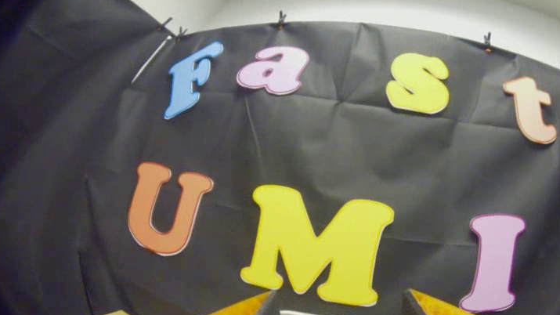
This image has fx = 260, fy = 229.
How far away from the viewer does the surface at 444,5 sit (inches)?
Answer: 31.4
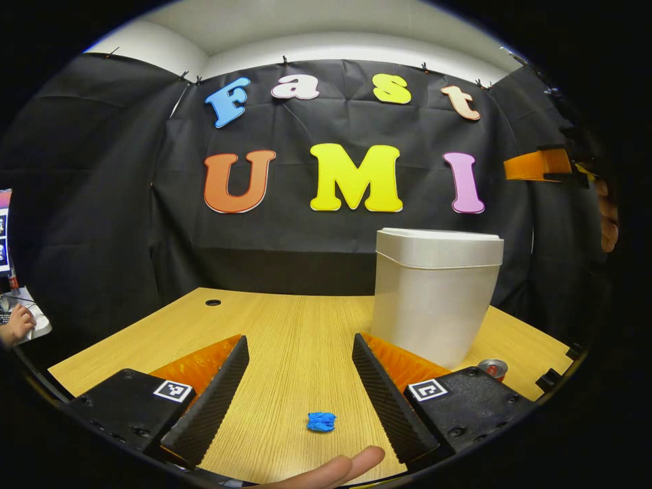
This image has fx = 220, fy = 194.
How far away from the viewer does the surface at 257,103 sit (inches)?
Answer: 29.3
